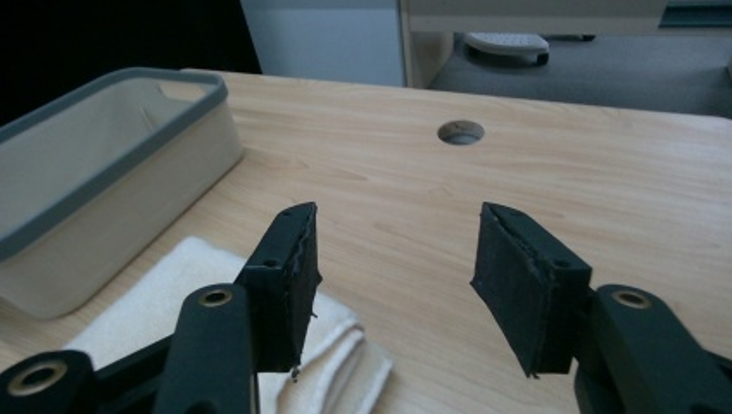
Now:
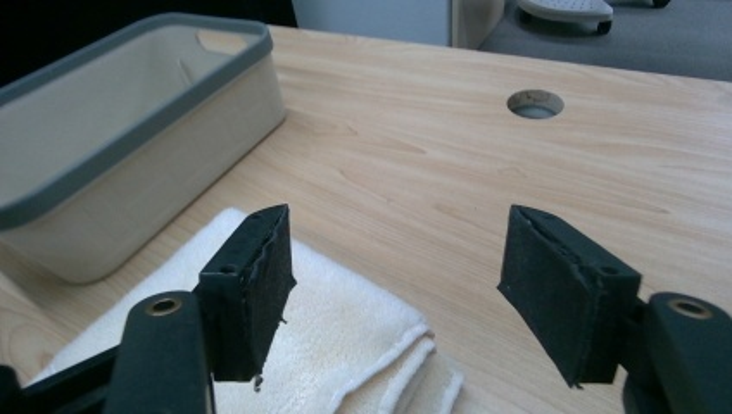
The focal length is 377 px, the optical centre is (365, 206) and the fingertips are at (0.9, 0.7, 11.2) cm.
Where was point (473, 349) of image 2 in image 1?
[405, 342]
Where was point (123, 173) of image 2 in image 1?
[92, 212]
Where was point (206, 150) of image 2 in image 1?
[169, 188]
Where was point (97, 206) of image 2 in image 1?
[67, 243]
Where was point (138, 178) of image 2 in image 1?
[106, 216]
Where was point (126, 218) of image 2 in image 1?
[95, 253]
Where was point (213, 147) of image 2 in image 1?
[175, 185]
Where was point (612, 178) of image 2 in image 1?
[521, 191]
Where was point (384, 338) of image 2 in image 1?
[320, 331]
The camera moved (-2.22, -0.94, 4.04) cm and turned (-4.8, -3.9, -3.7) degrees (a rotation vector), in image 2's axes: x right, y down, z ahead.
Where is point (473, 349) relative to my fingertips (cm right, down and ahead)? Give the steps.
Match in image 1: (405, 342)
Lens distortion: small
With the camera's turn undone = (405, 342) rotated by (4.8, 3.9, 3.7) degrees = (422, 311)
Parallax in x = 422 − 473 = -51 px
Pixels from centre = 422 − 365 = 57 px
Depth = (focal length × move right − pixels from centre × move ahead) / parallax = (377 × (-2.22) − 57 × 4.04) / (-51) = (-836.94 − 230.28) / (-51) = -1067.22 / (-51) = 20.9 cm
Right of the camera = (x − centre x) × depth / focal length = (473 − 365) × 20.9 / 377 = 6.0 cm
Down from the camera = (y − centre y) × depth / focal length = (349 − 206) × 20.9 / 377 = 7.9 cm
Offset = (right, down, depth) − fingertips = (6.0, 7.9, 20.9) − (0.9, 0.7, 11.2) = (5.1, 7.2, 9.7) cm
Would closing now pinch that exact spot? no
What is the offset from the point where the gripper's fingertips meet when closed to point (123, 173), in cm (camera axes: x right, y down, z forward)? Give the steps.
Match in image 1: (92, 212)
Lens distortion: small
With the camera's turn undone = (92, 212) rotated by (4.8, 3.9, 3.7) degrees = (130, 165)
Parallax in y = 165 − 173 = -8 px, too small to triangulate
Estimated depth ≈ 25.7 cm
Right of the camera ≈ -16.7 cm
Down from the camera ≈ -2.3 cm
Offset = (right, down, depth) − fingertips = (-16.7, -2.3, 25.7) − (0.9, 0.7, 11.2) = (-17.6, -3.0, 14.5) cm
Would closing now pinch that exact spot? no
